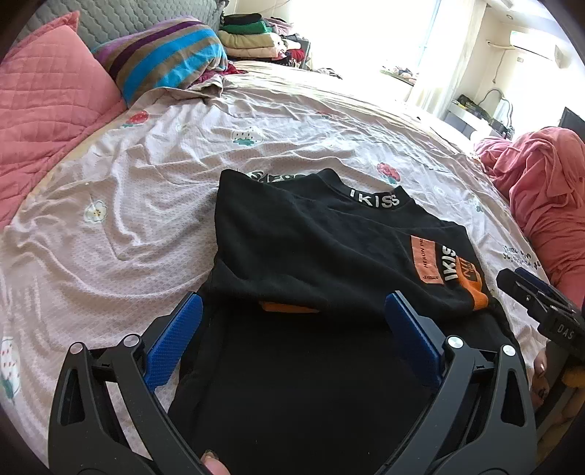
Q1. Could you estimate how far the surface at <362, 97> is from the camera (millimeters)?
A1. Around 981mm.

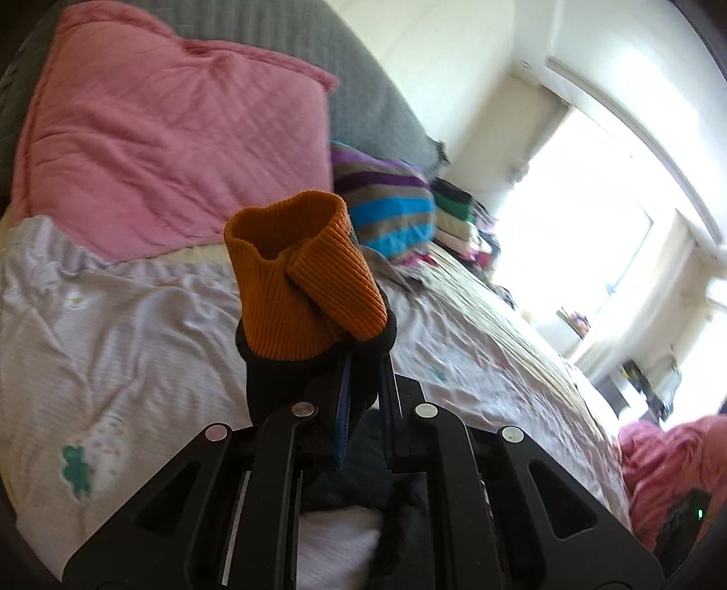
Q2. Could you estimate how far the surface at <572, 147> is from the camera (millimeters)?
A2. Around 2030mm.

